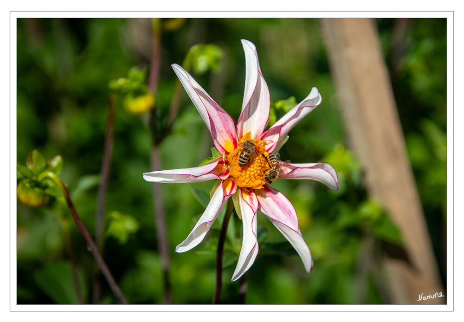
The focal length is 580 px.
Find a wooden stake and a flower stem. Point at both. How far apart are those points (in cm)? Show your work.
Wooden stake: pixel (382, 151), depth ≈ 37.4 cm
Flower stem: pixel (103, 192), depth ≈ 34.6 cm
Gap across the image ≈ 17.5 cm
Depth gap = 37.4 − 34.6 = 2.8 cm
Straight-line distance = √(gap across the image² + depth gap²) = √(17.5² + 2.8²) = 17.7 cm
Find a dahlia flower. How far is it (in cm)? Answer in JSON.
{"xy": [254, 165], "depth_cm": 27.4}
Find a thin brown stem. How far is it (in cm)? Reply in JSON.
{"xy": [157, 166], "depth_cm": 34.9}
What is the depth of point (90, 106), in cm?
48.4
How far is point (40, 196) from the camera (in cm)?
29.7
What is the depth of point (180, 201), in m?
0.45
